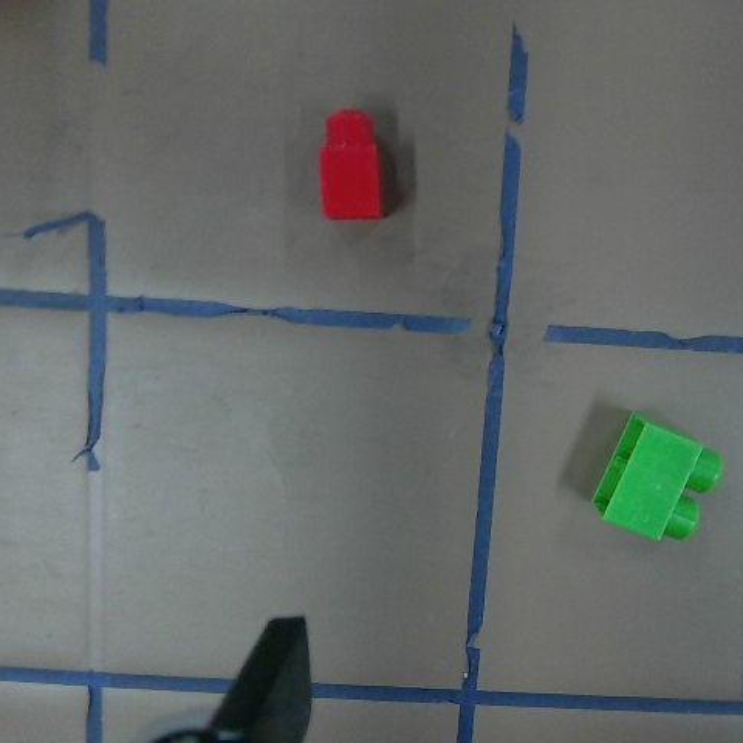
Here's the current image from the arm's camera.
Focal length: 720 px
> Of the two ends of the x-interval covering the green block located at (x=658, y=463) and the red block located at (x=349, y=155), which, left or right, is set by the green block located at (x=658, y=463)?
right
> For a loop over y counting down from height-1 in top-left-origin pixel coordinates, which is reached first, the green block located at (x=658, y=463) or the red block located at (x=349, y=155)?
the green block
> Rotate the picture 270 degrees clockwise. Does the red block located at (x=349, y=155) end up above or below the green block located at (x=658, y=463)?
below
